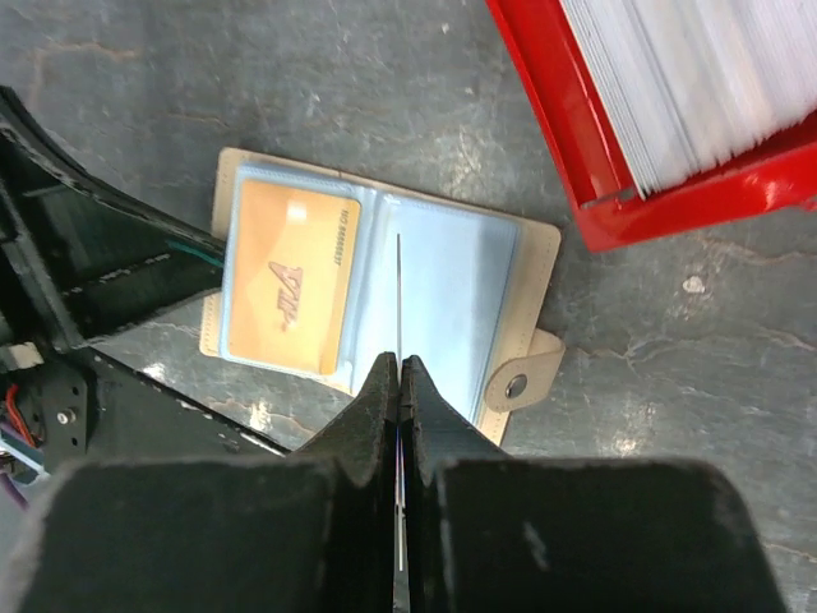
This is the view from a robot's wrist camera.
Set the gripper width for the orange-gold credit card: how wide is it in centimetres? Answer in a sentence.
From the image, the width of the orange-gold credit card is estimated at 5.4 cm.

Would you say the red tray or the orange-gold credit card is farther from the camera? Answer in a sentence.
Measured from the camera, the farther of the red tray and the orange-gold credit card is the orange-gold credit card.

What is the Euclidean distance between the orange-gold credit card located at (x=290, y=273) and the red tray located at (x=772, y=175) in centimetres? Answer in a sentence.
The Euclidean distance from the orange-gold credit card located at (x=290, y=273) to the red tray located at (x=772, y=175) measures 18.0 cm.

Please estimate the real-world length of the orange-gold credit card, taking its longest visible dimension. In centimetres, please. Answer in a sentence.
The estimate for the length of the orange-gold credit card is 8.4 cm.

